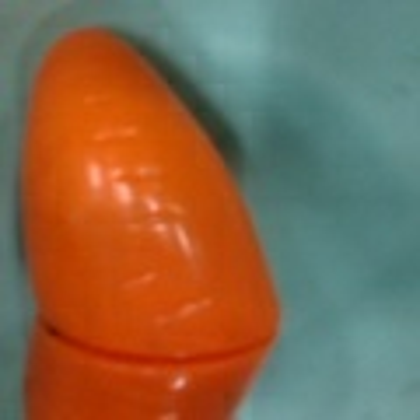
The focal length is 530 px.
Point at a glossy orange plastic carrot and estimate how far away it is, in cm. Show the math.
Pixel: (155, 292)
Edges: (27, 228), (247, 221)
Span in pixels = √((247 − 27)² + (228 − 221)²) = 220 px
Actual span ≈ 2.9 cm
Depth = focal length × actual span / span in pixels = 530 × 2.9 / 220 = 7.0 cm
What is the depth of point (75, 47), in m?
0.072
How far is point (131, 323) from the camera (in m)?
0.066
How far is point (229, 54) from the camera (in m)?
0.086
